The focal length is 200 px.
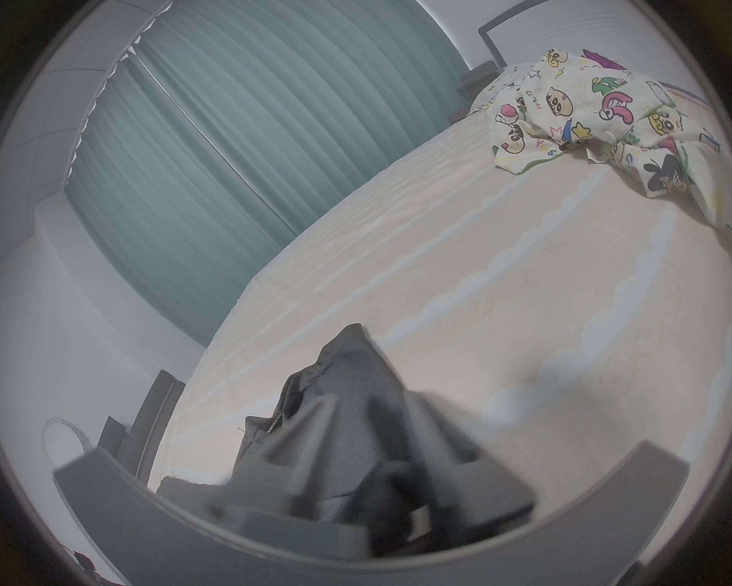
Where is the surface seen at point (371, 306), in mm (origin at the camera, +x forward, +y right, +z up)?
(178, 5, -11)

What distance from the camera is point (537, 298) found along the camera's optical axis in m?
0.088

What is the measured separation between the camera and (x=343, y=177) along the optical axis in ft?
3.756

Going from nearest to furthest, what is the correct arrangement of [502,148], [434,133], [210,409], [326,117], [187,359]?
1. [502,148]
2. [210,409]
3. [326,117]
4. [434,133]
5. [187,359]

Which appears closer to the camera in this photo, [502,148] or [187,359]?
[502,148]

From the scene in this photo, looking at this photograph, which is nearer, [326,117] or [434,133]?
[326,117]

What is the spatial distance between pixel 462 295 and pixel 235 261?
162.9 cm

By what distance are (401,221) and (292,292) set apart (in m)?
0.229

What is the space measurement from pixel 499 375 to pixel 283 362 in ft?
0.671

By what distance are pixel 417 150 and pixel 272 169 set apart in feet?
2.889

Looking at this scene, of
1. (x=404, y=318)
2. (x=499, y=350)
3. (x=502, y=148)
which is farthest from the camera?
(x=502, y=148)

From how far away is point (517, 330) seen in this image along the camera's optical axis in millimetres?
85

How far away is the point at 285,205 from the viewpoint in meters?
1.179

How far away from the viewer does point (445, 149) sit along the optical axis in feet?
1.499

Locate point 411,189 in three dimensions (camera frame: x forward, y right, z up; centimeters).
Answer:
(35.3, 8.8, 20.2)

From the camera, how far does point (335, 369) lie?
0.107m

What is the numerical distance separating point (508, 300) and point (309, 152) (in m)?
1.346

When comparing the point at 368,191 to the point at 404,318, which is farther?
the point at 368,191

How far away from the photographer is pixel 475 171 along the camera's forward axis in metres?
0.237

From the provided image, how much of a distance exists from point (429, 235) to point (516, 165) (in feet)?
0.478

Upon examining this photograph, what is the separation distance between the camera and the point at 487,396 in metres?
0.075

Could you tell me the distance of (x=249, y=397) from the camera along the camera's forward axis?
0.646 ft

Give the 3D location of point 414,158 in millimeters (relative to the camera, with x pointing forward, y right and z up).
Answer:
(613, 175, 483)
